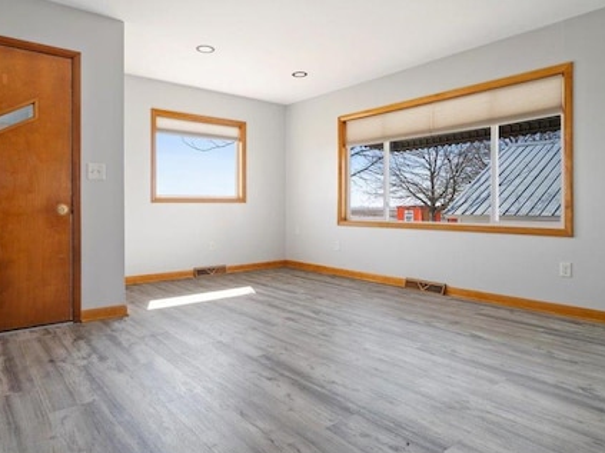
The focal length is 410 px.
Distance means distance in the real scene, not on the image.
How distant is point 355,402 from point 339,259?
12.0 feet

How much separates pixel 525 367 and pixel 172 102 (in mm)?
4654

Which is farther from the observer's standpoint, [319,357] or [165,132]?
[165,132]

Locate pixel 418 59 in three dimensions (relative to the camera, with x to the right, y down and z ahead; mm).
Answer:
(1252, -1830, 4427)

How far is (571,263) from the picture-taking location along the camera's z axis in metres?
3.63

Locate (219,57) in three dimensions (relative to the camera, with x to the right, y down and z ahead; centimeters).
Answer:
(-89, -181, 423)

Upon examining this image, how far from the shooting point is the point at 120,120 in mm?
3393

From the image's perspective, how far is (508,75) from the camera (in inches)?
155

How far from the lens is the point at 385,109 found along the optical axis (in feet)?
16.4

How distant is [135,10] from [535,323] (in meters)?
4.12

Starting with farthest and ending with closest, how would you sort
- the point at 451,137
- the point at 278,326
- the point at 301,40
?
the point at 451,137
the point at 301,40
the point at 278,326

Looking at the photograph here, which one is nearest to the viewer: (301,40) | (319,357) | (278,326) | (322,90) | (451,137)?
(319,357)

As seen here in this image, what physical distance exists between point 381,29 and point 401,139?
1589 mm

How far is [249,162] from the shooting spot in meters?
5.95

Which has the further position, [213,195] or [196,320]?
[213,195]

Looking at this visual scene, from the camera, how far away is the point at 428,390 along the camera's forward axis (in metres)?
2.18

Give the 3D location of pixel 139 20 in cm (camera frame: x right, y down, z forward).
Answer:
(-141, -178, 336)

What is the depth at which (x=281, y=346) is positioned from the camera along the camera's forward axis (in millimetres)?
2784

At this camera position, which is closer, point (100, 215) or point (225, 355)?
point (225, 355)

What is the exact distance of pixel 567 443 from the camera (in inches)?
68.2

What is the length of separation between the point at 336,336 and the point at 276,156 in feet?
12.6

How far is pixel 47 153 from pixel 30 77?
0.58 m

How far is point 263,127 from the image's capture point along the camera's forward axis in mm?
6106
